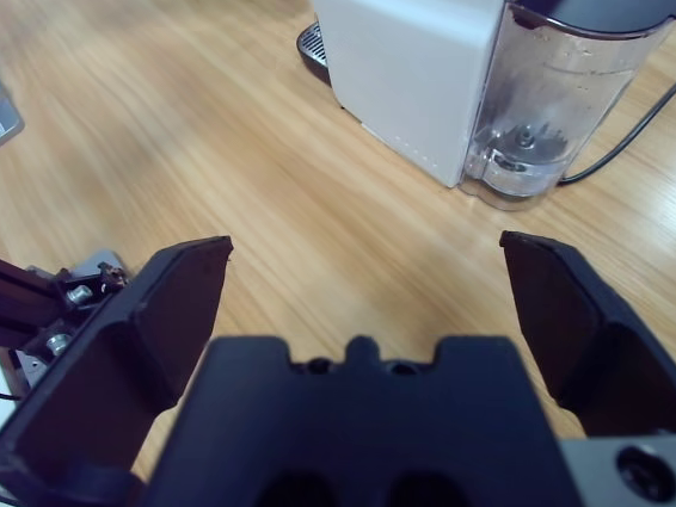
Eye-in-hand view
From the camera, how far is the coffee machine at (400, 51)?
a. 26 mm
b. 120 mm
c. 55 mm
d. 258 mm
d

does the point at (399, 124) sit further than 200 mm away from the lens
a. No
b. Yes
b

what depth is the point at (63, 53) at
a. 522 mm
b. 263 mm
a

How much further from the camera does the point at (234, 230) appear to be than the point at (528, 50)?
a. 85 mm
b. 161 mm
b

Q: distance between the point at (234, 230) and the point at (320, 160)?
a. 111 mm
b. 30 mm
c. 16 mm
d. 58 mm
a

